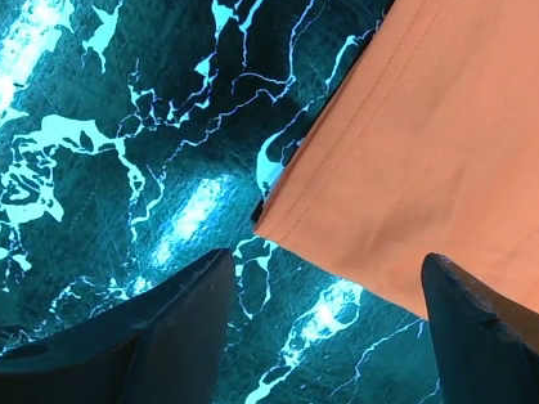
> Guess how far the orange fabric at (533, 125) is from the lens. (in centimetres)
24.0 cm
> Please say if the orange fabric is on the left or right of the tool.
Right
